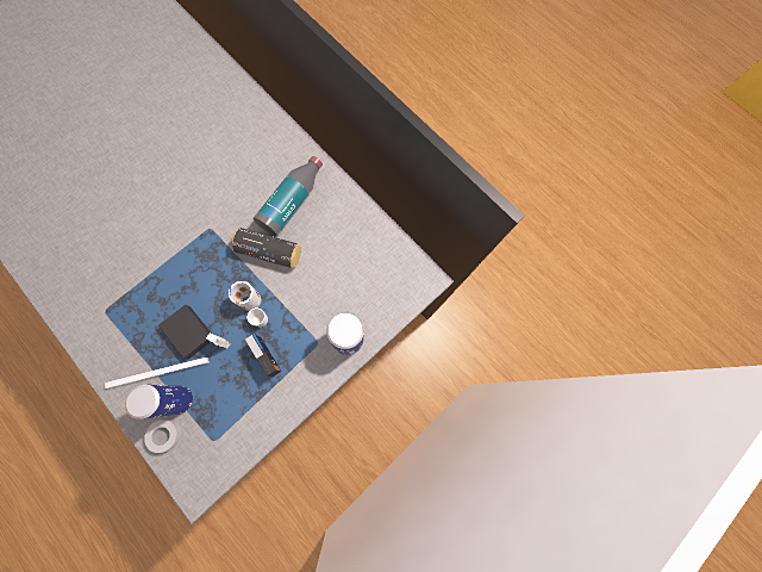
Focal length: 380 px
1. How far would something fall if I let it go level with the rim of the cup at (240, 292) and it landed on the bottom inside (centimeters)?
Approximately 6.2cm
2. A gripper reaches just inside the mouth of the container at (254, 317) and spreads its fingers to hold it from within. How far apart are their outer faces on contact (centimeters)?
Approximately 3.2cm
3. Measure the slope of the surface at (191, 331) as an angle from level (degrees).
Approximately 0°
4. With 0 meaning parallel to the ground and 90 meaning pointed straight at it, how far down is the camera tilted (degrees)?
Approximately 74°
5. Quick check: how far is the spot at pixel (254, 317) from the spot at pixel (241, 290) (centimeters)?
Approximately 6.2cm
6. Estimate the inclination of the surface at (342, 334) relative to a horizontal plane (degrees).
Approximately 0°
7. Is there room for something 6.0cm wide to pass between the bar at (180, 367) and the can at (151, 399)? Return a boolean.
False
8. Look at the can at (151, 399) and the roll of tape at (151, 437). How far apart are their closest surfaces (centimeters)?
Approximately 1.1cm
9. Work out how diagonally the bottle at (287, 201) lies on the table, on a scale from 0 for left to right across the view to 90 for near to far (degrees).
Approximately 58°
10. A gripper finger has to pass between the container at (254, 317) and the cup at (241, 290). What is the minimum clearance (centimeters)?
Approximately 0.8cm
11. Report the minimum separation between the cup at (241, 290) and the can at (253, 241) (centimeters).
Approximately 6.2cm
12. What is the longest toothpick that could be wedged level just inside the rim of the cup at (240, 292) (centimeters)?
Approximately 3.8cm
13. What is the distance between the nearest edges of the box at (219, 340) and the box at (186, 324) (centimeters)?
Approximately 0.9cm
